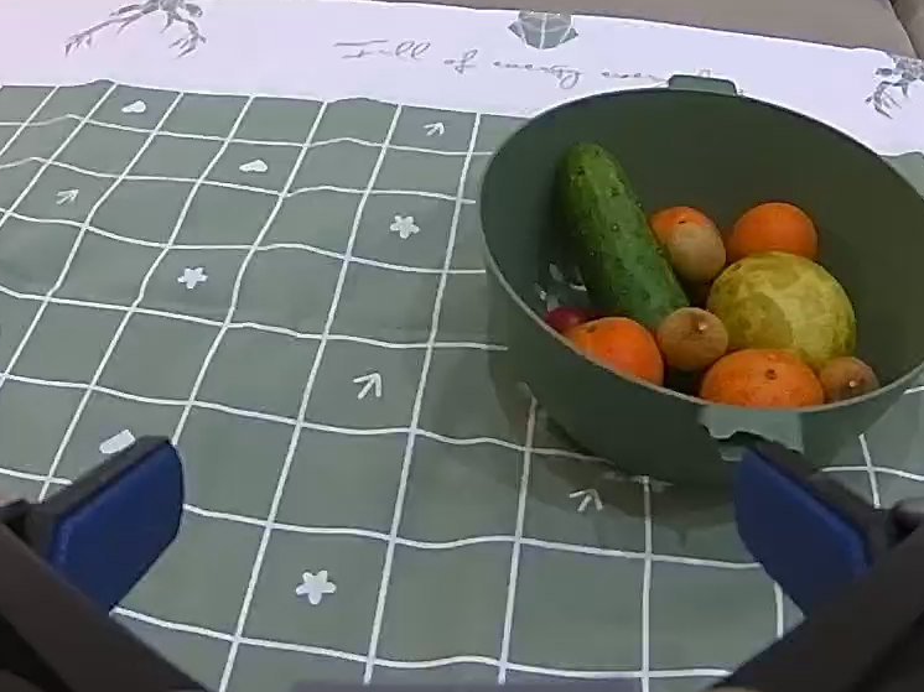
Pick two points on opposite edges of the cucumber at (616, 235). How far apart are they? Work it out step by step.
Actual size ≈ 3.3 cm
Endpoints: (577, 255), (647, 221)
Size in the image = √((647 − 577)² + (255 − 221)²) = 78 px
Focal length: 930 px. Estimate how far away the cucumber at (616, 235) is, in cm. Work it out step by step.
Distance from the camera = focal length × actual size / size in the image = 930 × 3.3 / 78 = 39.3 cm
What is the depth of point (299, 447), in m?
0.359
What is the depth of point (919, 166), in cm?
52.2
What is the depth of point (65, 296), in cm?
42.1
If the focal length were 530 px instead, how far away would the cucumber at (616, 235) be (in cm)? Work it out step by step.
Distance from the camera = focal length × actual size / size in the image = 530 × 3.3 / 78 = 22.4 cm
